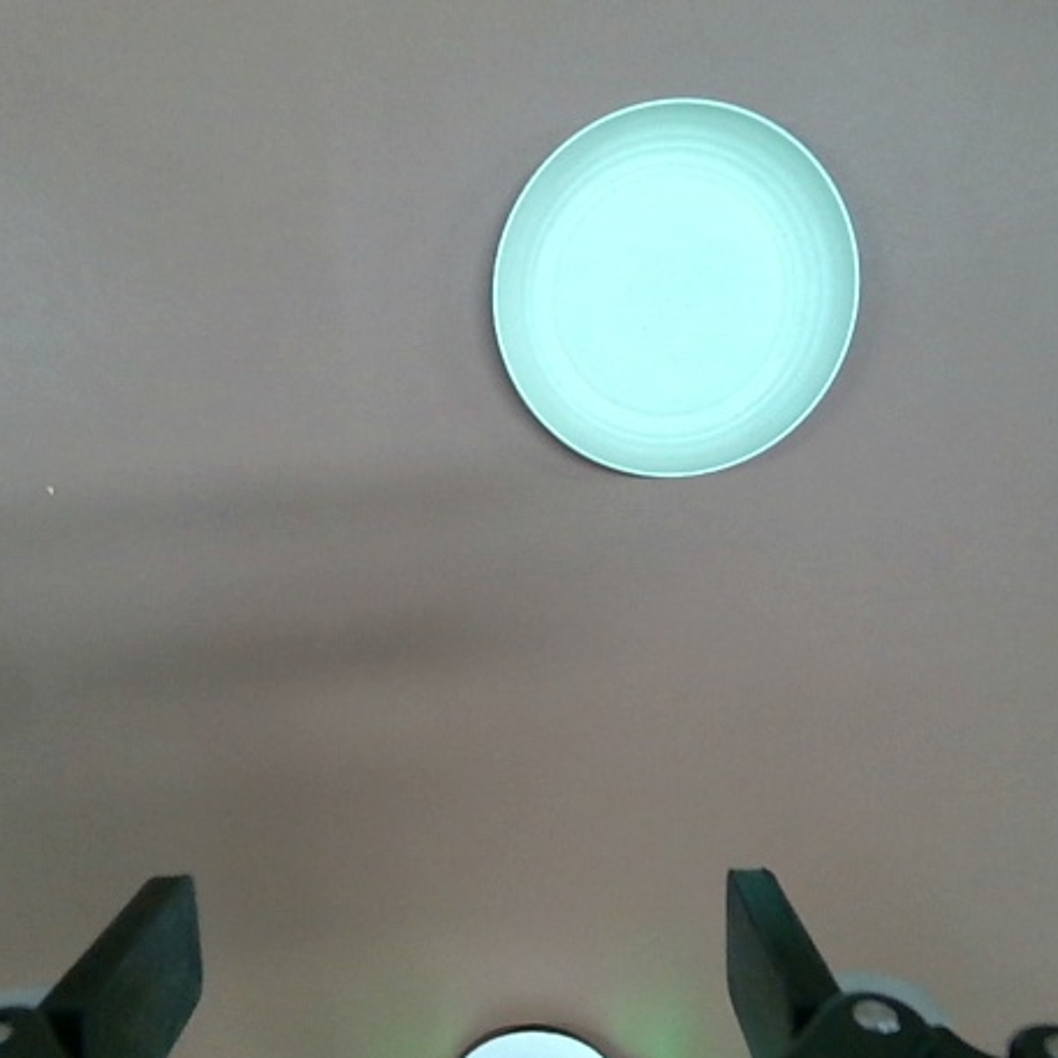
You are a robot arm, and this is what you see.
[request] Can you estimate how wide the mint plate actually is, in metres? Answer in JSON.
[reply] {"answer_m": 0.227}
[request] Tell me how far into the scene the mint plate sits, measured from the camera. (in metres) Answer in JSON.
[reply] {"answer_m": 0.565}
